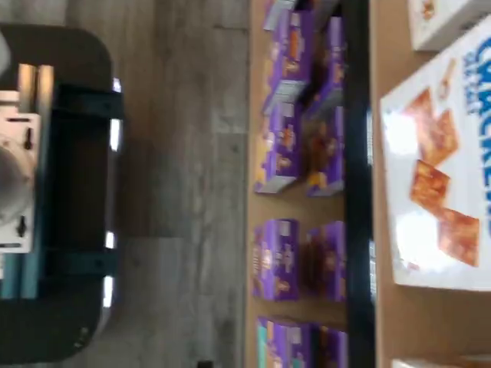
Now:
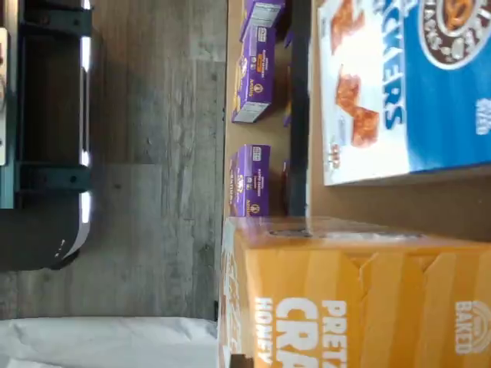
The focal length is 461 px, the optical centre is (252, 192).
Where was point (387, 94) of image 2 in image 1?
[490, 202]
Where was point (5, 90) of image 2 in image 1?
[36, 175]
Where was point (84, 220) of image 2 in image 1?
[106, 304]
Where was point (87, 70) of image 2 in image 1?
[114, 151]
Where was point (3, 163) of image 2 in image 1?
[28, 251]
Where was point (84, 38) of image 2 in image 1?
[113, 121]
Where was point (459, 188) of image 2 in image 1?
out of view
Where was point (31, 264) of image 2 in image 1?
[51, 354]
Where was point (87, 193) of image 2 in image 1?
[110, 276]
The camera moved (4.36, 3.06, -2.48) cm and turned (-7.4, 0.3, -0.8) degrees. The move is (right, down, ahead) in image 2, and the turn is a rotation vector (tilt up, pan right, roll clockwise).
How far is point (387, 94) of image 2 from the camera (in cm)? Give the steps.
In image 1: (490, 202)
Lens distortion: small
Without the rotation = (490, 202) rotated by (7.4, -0.3, 0.8) degrees = (488, 146)
Disparity in x = 488 − 387 = 101 px
Pixels from centre = 488 − 252 = 236 px
Depth = (focal length × move right − pixels from centre × move ahead) / disparity = (461 × 4.36 − 236 × (-2.48)) / 101 = (2009.96 − (-585.28)) / 101 = 2595.24 / 101 = 25.7 cm
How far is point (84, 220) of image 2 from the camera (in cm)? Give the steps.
In image 1: (106, 304)
Lens distortion: small
Without the rotation = (106, 304) rotated by (7.4, -0.3, 0.8) degrees = (106, 241)
Disparity in x = 106 − 84 = 22 px
Pixels from centre = 106 − 252 = -146 px
Depth = (focal length × move right − pixels from centre × move ahead) / disparity = (461 × 4.36 − (-146) × (-2.48)) / 22 = (2009.96 − 362.08) / 22 = 1647.88 / 22 = 74.9 cm
